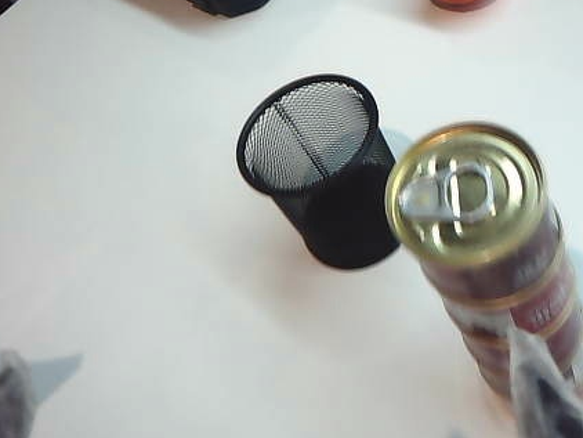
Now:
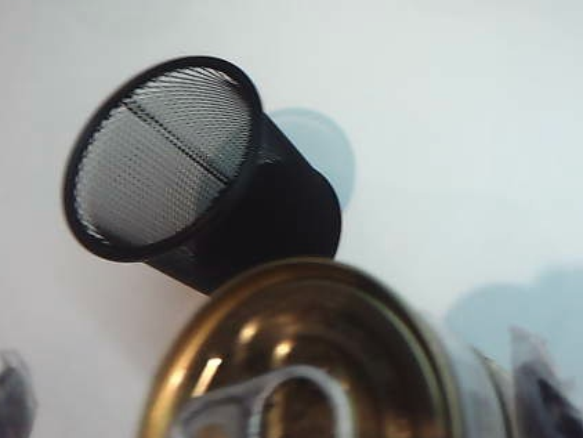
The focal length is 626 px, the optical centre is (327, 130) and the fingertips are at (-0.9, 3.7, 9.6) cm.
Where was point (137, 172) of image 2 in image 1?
[275, 153]
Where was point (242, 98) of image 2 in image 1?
[362, 108]
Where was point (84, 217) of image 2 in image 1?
[249, 166]
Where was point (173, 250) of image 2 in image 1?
[297, 198]
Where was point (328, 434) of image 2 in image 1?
[483, 188]
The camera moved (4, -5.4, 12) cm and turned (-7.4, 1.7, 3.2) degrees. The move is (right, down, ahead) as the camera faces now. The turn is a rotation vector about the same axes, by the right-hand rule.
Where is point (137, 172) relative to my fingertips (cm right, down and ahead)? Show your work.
Same point in image 1: (275, 153)
Lens distortion: small
Without the rotation = (275, 153) rotated by (7.4, -1.7, -3.2) degrees = (255, 75)
Disparity in x = 255 - 137 = 118 px
Pixels from centre = 255 - 327 = -72 px
Depth = (focal length * move right - pixels from centre * move ahead) / disparity = (626 * 4 - (-72) * 12) / 118 = (2504 - (-864)) / 118 = 3368 / 118 = 28.5 cm
Right of the camera = (x - centre x) * depth / focal length = (137 - 327) * 28.5 / 626 = -8.7 cm
Down from the camera = (y - centre y) * depth / focal length = (172 - 130) * 28.5 / 626 = 1.9 cm
Offset = (right, down, depth) - fingertips = (-8.7, 1.9, 28.5) - (-0.9, 3.7, 9.6) = (-7.8, -1.8, 18.9) cm
If I closed now, would that point be between the fingertips? no
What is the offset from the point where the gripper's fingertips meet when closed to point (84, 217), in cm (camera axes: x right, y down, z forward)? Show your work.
Same point in image 1: (249, 166)
Lens distortion: small
Without the rotation = (249, 166) rotated by (7.4, -1.7, -3.2) degrees = (230, 90)
Disparity in x = 230 - 84 = 146 px
Pixels from centre = 230 - 327 = -97 px
Depth = (focal length * move right - pixels from centre * move ahead) / disparity = (626 * 4 - (-97) * 12) / 146 = (2504 - (-1164)) / 146 = 3668 / 146 = 25.1 cm
Right of the camera = (x - centre x) * depth / focal length = (84 - 327) * 25.1 / 626 = -9.7 cm
Down from the camera = (y - centre y) * depth / focal length = (217 - 130) * 25.1 / 626 = 3.5 cm
Offset = (right, down, depth) - fingertips = (-9.7, 3.5, 25.1) - (-0.9, 3.7, 9.6) = (-8.8, -0.2, 15.5) cm
If I closed now, would that point be between the fingertips? no
